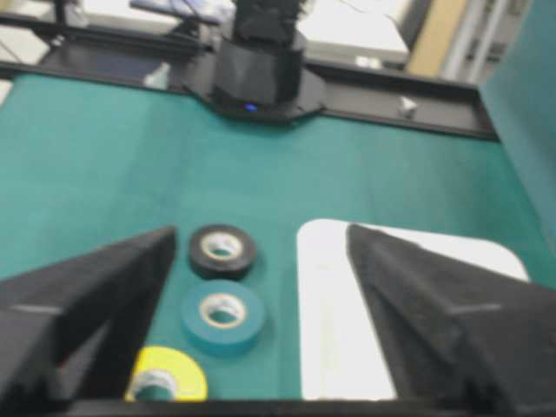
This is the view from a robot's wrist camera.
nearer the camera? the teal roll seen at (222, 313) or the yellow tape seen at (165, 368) yellow tape
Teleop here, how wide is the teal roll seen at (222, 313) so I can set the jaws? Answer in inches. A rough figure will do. 3
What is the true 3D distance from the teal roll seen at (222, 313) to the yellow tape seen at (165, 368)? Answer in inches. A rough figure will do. 3
